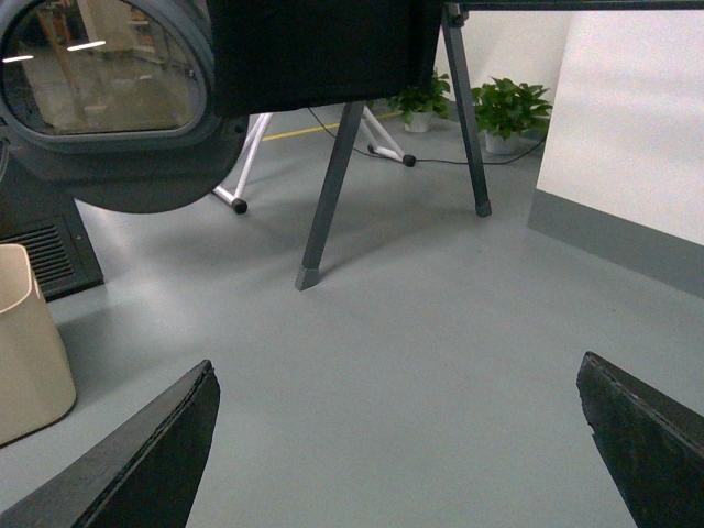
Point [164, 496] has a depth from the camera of 7.6 cm.
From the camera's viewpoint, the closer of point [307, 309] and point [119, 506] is point [119, 506].
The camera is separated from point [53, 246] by 115.1 cm.
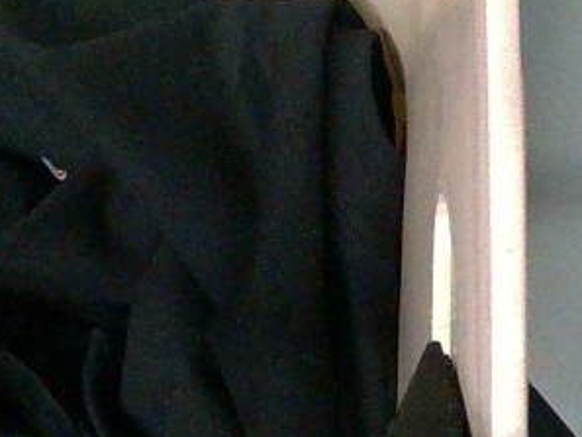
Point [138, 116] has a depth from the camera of 21.6 cm.
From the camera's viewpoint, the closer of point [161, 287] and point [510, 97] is point [510, 97].
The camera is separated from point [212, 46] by 22.0 cm.
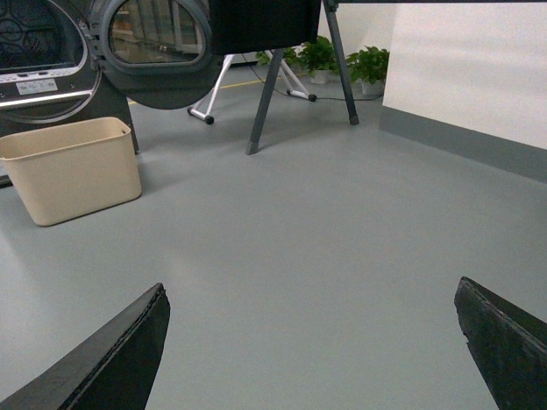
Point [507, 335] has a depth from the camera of 7.8 cm.
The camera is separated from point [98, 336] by 7.4 cm.
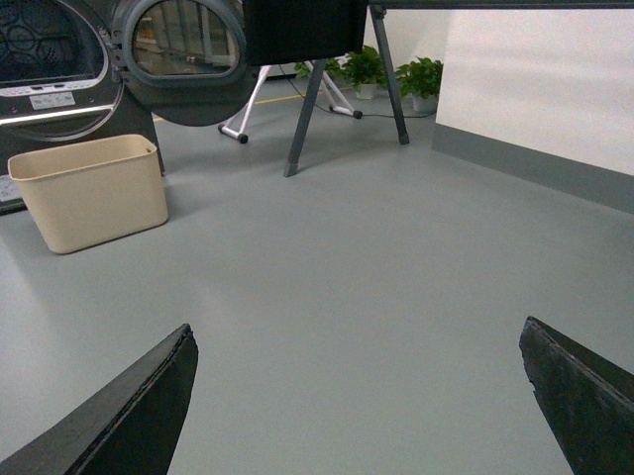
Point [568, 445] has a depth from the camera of 8.3 cm.
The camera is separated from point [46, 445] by 6.5 cm.
